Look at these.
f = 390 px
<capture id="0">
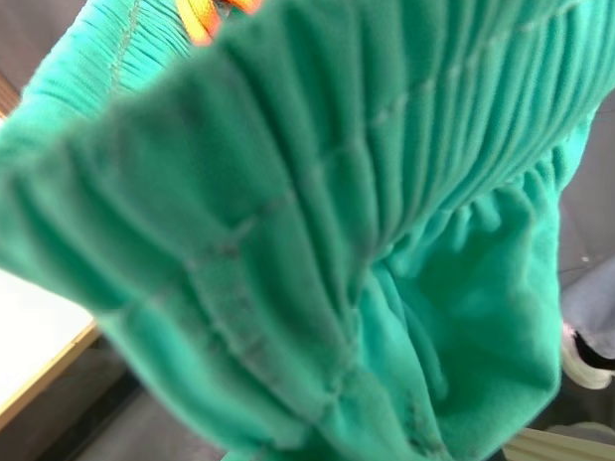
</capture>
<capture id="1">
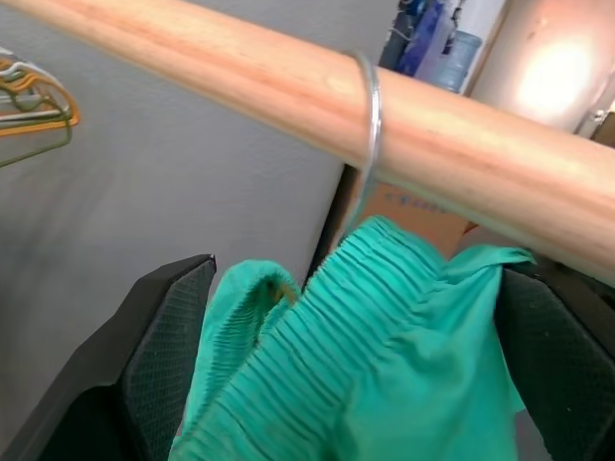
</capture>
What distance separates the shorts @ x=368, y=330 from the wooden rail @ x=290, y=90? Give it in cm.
6 centimetres.
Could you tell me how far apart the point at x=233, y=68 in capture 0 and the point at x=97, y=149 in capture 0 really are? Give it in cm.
4 centimetres.
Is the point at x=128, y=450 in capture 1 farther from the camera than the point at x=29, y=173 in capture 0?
Nope.
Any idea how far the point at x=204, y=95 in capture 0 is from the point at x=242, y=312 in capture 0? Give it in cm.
5 centimetres.
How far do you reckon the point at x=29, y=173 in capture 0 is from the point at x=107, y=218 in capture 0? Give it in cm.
2 centimetres.
